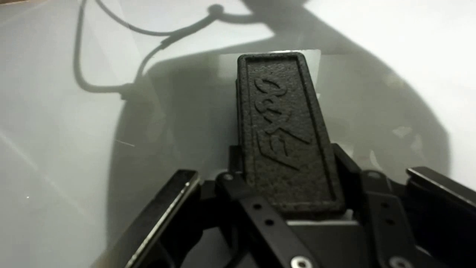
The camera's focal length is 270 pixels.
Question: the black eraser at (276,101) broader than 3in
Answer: No.

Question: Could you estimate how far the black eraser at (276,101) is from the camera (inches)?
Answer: 6.5in from the camera.

